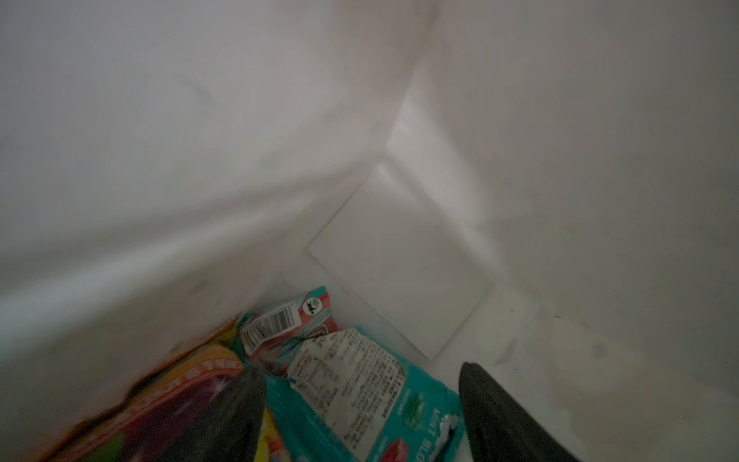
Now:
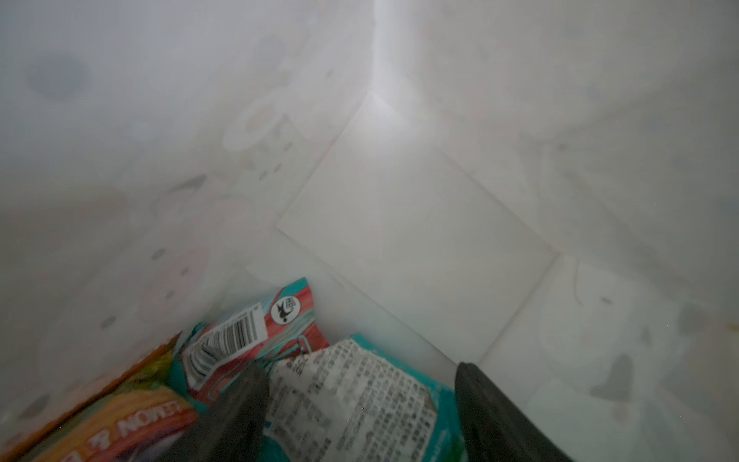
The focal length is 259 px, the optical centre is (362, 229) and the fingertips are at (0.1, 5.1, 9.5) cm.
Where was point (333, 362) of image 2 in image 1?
[342, 340]
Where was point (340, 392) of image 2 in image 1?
[346, 358]
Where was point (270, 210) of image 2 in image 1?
[304, 238]
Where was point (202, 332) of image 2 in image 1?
[252, 318]
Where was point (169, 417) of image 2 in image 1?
[228, 369]
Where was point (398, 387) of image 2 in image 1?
[382, 360]
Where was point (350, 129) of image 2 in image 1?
[363, 189]
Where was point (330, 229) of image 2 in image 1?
[343, 255]
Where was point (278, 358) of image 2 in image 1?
[307, 337]
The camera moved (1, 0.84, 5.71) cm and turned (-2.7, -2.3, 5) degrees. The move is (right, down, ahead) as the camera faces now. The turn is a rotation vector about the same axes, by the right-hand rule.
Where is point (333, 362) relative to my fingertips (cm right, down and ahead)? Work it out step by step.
Same point in image 1: (342, 340)
Lens distortion: small
With the camera's turn undone = (342, 340) rotated by (2.7, 2.3, -5) degrees = (362, 327)
Disparity in y = 327 - 362 = -35 px
Pixels from centre = 327 - 229 = 98 px
Depth = (focal length * move down - pixels from centre * move ahead) / disparity = (259 * 0.84 - 98 * 5.71) / (-35) = (217.56 - 559.58) / (-35) = -342.02 / (-35) = 9.8 cm
Right of the camera: about -1.1 cm
Down from the camera: about 4.7 cm
Offset = (right, down, depth) - fingertips = (-1.1, 4.7, 9.8) - (0.1, 5.1, 9.5) = (-1.2, -0.4, 0.3) cm
Would the fingertips close on that exact spot? yes
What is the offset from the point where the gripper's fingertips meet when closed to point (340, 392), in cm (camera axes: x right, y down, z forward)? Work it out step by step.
Same point in image 1: (346, 358)
Lens distortion: small
With the camera's turn undone = (346, 358) rotated by (2.7, 2.3, -5) degrees = (367, 343)
Disparity in y = 343 - 392 = -49 px
Pixels from centre = 343 - 229 = 114 px
Depth = (focal length * move down - pixels from centre * move ahead) / disparity = (259 * 0.84 - 114 * 5.71) / (-49) = (217.56 - 650.94) / (-49) = -433.38 / (-49) = 8.8 cm
Right of the camera: about -0.7 cm
Down from the camera: about 5.2 cm
Offset = (right, down, depth) - fingertips = (-0.7, 5.2, 8.8) - (0.1, 5.1, 9.5) = (-0.8, 0.1, -0.7) cm
Would the fingertips close on that exact spot? yes
